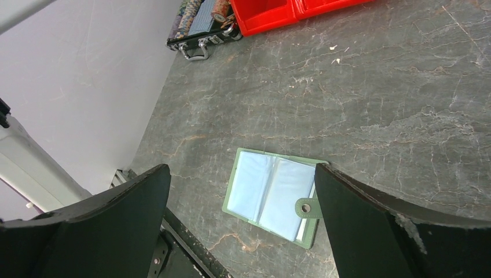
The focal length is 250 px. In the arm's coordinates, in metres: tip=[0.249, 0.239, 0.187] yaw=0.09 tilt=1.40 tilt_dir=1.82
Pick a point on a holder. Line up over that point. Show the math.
Holder: pixel (241, 174)
Going straight down, the gripper lands at: (353, 208)
Error right in the image ≈ -0.152 m
Error up in the image ≈ 0.069 m
Image right, in the arm's axes = (cos(yaw), sin(yaw)) = (cos(0.09), sin(0.09)) = (0.996, 0.090)
Image up, in the arm's axes = (-sin(yaw), cos(yaw)) = (-0.090, 0.996)
Move = error right · image right + error up · image up = -0.152 · (0.996, 0.090) + 0.069 · (-0.090, 0.996) = (-0.158, 0.055) m
Target = tip + move = (0.249, 0.239) + (-0.158, 0.055) = (0.091, 0.294) m
Distance to move = √((-0.158)² + 0.055²) = 0.167 m
Lined up to begin with (within 0.02 m)? 0.167 ≥ 0.02, so no
